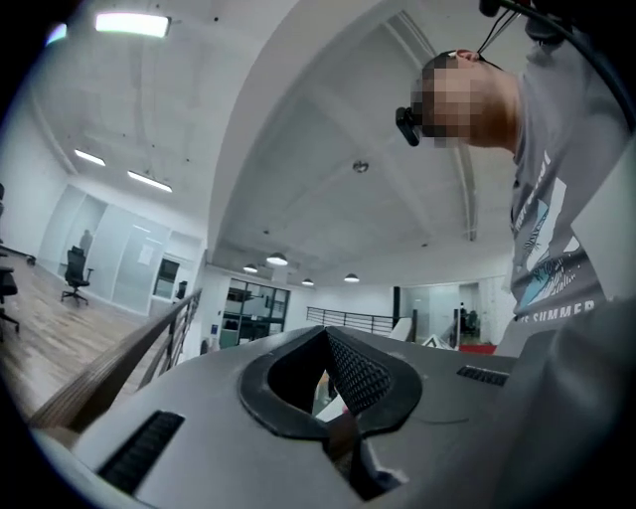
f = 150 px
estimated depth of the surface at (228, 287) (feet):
22
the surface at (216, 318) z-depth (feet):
20
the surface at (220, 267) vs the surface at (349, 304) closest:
surface at (220, 267)
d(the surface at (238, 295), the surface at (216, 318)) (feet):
5
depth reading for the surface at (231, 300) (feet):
23
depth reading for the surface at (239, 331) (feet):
23
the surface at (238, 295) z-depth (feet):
24
